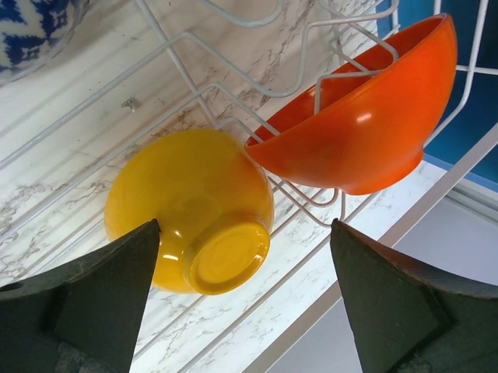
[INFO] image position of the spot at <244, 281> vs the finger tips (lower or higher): lower
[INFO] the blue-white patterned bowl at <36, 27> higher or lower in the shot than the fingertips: higher
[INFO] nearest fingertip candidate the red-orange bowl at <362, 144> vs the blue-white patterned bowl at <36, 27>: red-orange bowl
